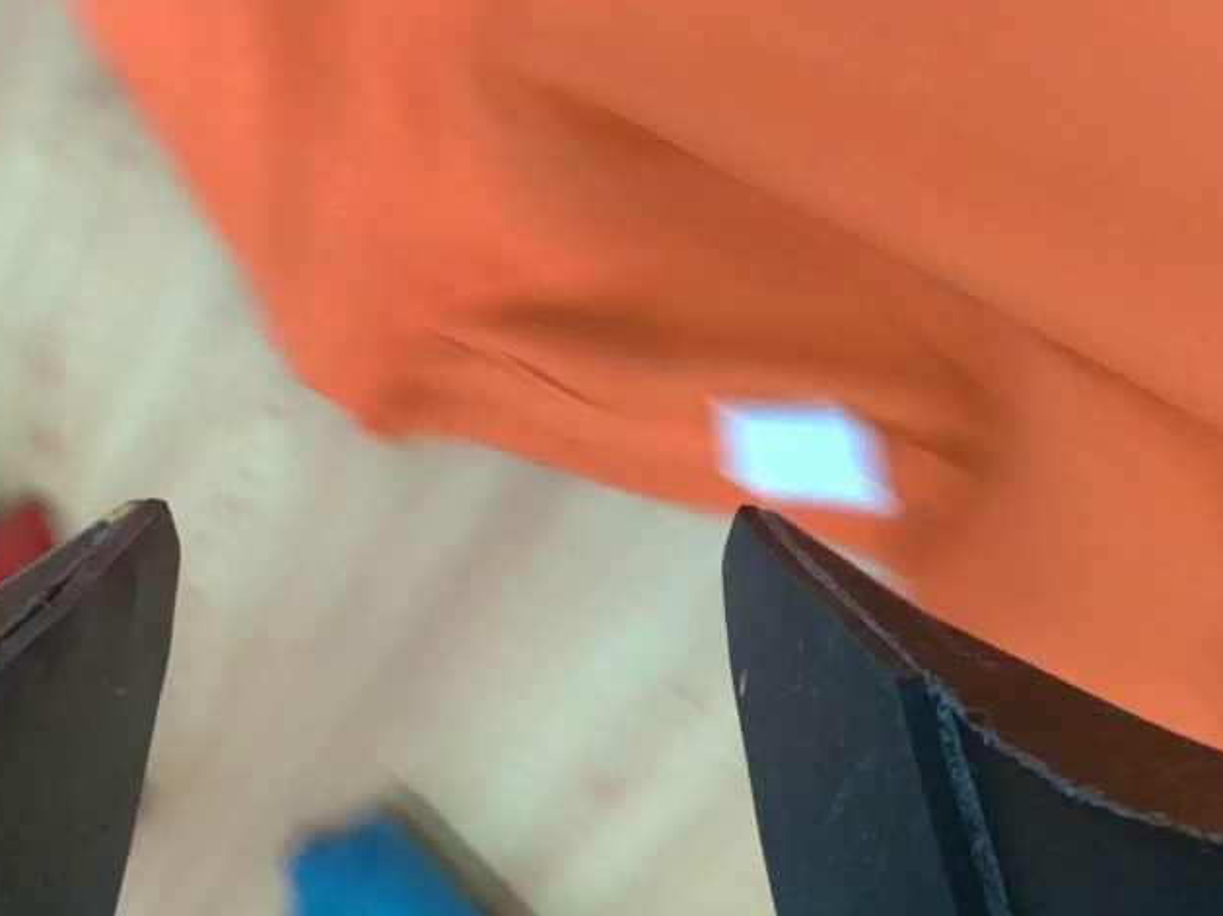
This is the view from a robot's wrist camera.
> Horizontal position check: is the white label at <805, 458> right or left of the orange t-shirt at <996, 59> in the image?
left
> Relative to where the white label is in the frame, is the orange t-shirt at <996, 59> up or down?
up
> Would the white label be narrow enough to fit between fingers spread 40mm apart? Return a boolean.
true
